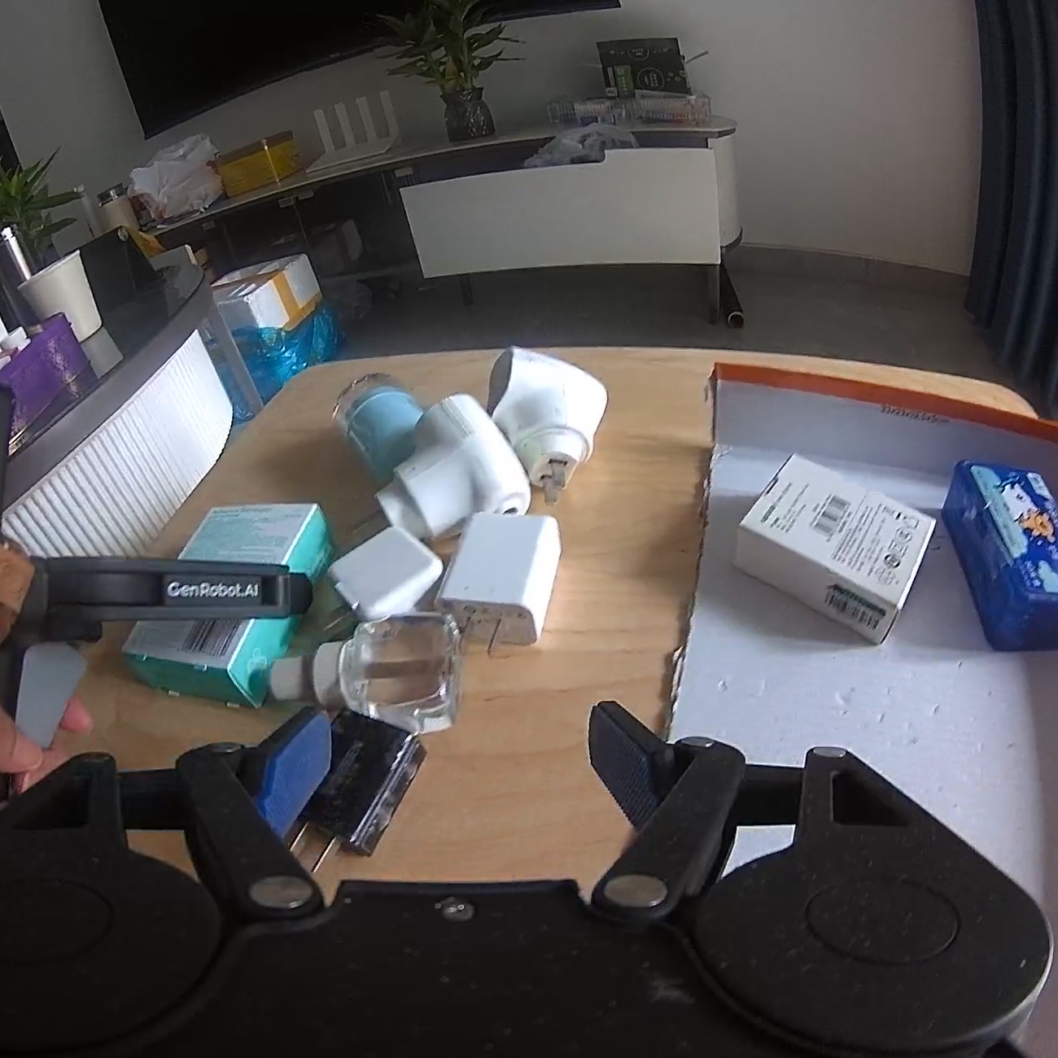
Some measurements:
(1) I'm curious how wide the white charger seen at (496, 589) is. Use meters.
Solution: That'd be about 0.041 m.
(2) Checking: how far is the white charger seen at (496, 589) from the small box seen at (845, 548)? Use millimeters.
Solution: 137 mm
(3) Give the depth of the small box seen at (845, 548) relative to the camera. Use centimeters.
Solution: It's about 19.8 cm away.
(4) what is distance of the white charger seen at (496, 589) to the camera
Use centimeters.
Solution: Roughly 22.7 cm.
